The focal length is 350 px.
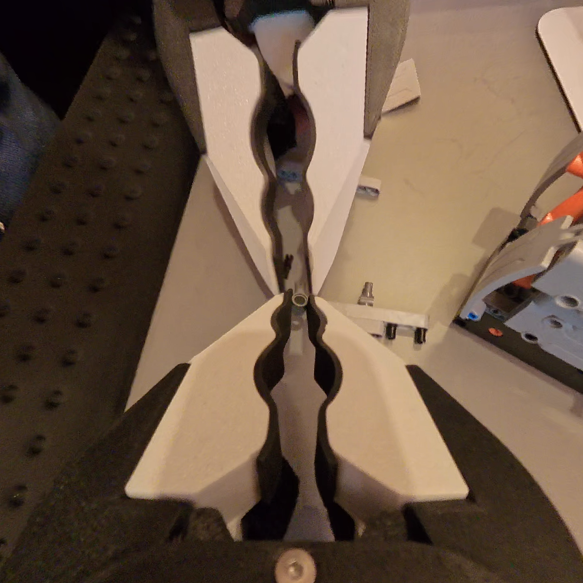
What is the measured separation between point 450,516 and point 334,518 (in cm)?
12.0

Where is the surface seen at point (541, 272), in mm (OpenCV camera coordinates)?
(85, -6, 118)

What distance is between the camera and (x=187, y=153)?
0.26m

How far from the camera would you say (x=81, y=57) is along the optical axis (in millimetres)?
345

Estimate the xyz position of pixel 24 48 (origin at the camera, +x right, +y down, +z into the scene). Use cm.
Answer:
(-22.1, -19.8, 32.1)

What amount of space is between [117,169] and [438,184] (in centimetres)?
21.2

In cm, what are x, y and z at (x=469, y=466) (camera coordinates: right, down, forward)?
(3.5, 3.4, 6.4)

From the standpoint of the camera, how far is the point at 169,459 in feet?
0.22

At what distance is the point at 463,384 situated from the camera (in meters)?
0.18

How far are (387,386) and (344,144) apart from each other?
0.10 m

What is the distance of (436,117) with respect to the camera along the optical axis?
0.895ft

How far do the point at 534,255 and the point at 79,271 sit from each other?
0.723 ft

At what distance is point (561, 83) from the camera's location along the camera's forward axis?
27.5 cm

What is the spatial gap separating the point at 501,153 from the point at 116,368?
0.28m

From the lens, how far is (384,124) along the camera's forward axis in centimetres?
27.3

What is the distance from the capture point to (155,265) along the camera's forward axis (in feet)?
0.71

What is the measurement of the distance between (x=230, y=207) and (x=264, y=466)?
11.4 centimetres

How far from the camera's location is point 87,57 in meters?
0.35
